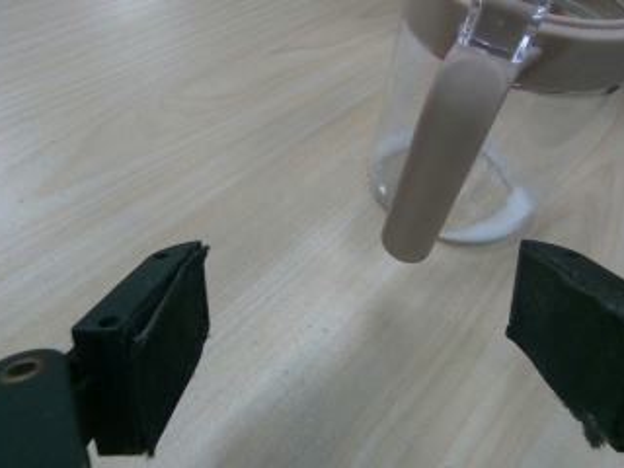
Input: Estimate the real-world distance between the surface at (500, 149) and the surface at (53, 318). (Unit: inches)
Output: 6.4in.
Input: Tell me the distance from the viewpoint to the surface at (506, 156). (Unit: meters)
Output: 0.143m.
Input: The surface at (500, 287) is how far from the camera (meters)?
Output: 0.168m.
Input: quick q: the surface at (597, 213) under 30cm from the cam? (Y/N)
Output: Y.
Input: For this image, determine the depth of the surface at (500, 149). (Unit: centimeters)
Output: 14.1cm.
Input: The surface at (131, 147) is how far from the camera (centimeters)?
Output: 20.3cm.
